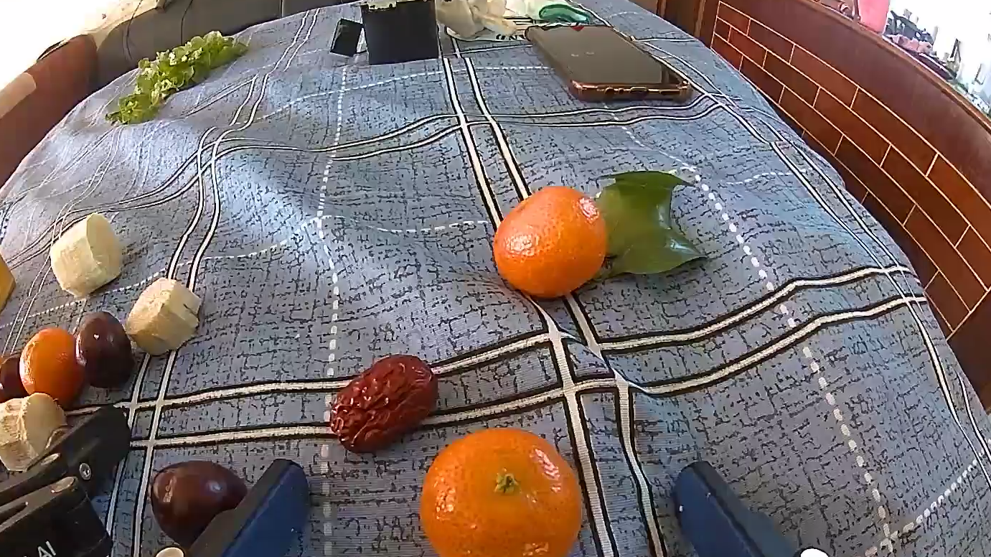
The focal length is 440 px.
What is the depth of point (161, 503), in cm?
8.4
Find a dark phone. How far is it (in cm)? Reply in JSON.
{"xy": [599, 63], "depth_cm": 24.1}
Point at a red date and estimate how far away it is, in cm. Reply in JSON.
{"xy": [392, 397], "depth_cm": 10.8}
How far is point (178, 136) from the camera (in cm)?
20.9
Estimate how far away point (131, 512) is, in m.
0.099
